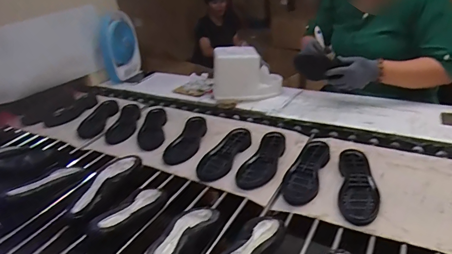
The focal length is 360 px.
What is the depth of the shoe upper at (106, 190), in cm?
91.0
